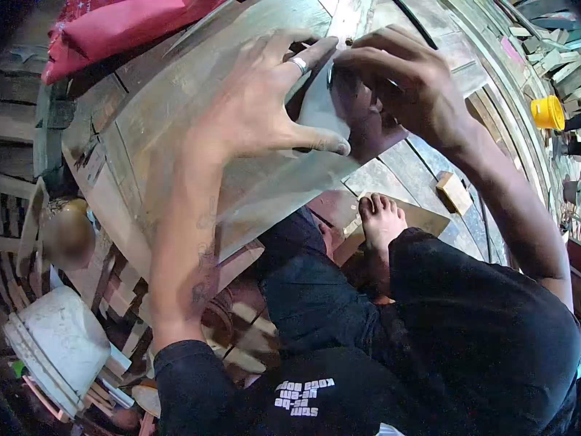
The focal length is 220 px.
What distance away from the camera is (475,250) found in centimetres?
99.7

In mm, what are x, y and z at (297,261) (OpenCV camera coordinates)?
(13, 82, 422)

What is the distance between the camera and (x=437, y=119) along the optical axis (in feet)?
0.454

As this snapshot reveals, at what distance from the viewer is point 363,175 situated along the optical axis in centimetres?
92.0

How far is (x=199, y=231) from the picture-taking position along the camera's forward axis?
0.202 meters

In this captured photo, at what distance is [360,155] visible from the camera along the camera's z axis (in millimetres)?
239

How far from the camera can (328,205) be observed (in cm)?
96.0

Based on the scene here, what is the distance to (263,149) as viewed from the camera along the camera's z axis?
19.2 cm

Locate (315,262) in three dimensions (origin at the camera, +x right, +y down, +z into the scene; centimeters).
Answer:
(4.7, 8.4, 41.2)

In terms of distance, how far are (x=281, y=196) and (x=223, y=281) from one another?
5.78 inches

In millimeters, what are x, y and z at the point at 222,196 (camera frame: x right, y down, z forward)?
(-76, -24, 242)

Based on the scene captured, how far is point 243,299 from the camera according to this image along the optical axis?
3.470 feet

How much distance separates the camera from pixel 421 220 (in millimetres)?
548

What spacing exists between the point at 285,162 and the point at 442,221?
1.509 feet
